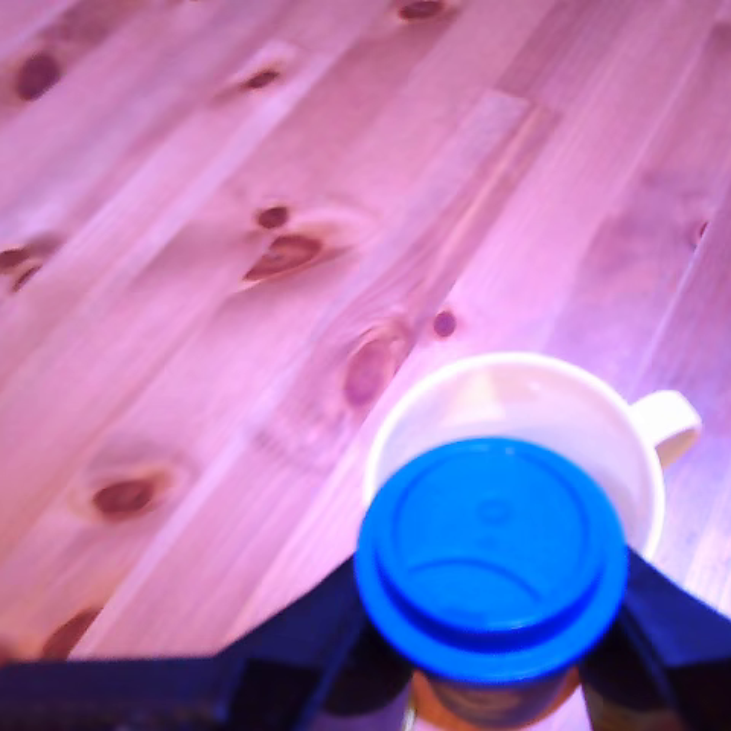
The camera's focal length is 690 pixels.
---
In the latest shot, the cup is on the right.
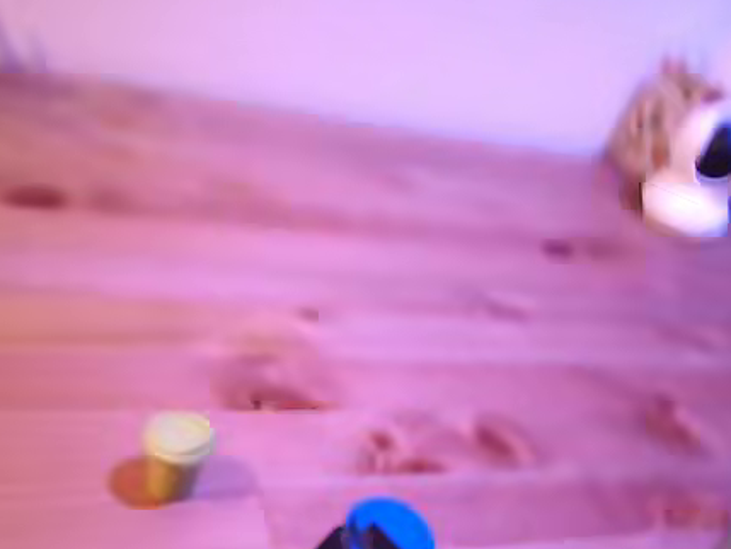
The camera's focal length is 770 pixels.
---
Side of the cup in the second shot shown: left.
